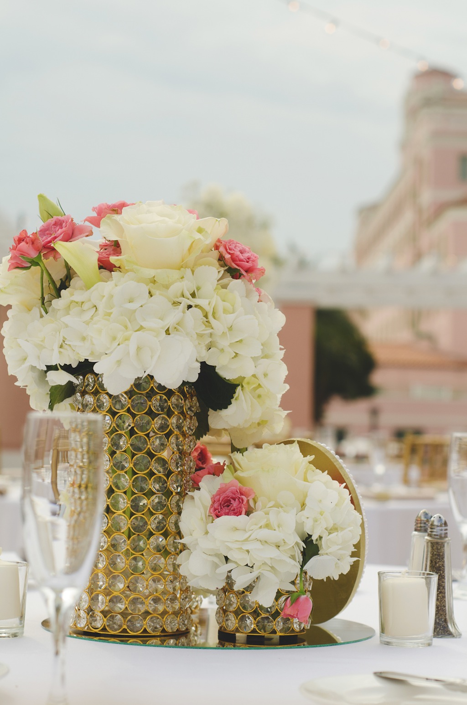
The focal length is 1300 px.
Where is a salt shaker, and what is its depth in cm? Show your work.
Position in the image: (444, 576)
Endpoints: (436, 514), (447, 636)
Size in pixels = √((447 − 436)² + (636 − 514)²) = 122 px
Physical size ≈ 11.7 cm
Distance from the camera = focal length × physical size / size in pixels = 1300 × 11.7 / 122 = 124.7 cm
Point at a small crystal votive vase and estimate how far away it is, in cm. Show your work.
Position in the image: (407, 607)
Endpoints: (406, 645), (407, 570)
Size in pixels = √((407 − 406)² + (645 − 570)²) = 75 px
Physical size ≈ 6.7 cm
Distance from the camera = focal length × physical size / size in pixels = 1300 × 6.7 / 75 = 116.1 cm
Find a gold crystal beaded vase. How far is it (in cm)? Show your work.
Position in the image: (140, 510)
Endpoints: (133, 636), (146, 376)
Size in pixels = √((146 − 133)² + (636 − 376)²) = 260 px
Physical size ≈ 23.7 cm
Distance from the camera = focal length × physical size / size in pixels = 1300 × 23.7 / 260 = 118.5 cm
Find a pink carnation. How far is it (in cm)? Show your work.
Position in the image: (60, 233)
Endpoints: (42, 242), (90, 225)
Size in pixels = √((90 − 42)² + (242 − 225)²) = 51 px
Physical size ≈ 4.6 cm
Distance from the camera = focal length × physical size / size in pixels = 1300 × 4.6 / 51 = 117.3 cm
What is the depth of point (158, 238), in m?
1.174
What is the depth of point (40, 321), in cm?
119.9
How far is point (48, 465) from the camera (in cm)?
95.2
